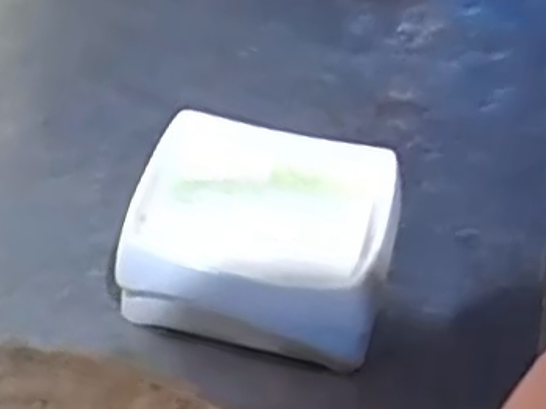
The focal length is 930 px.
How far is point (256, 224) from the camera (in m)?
0.54
